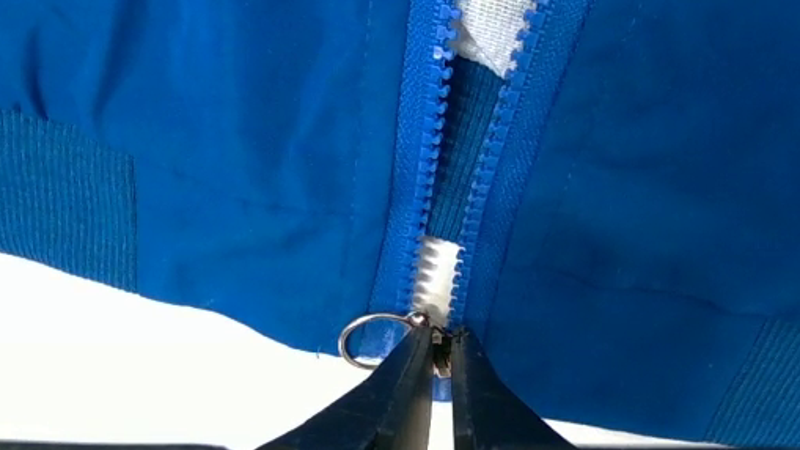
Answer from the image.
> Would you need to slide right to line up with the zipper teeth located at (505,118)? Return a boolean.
true
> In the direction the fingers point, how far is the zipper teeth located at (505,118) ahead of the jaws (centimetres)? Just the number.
1.7
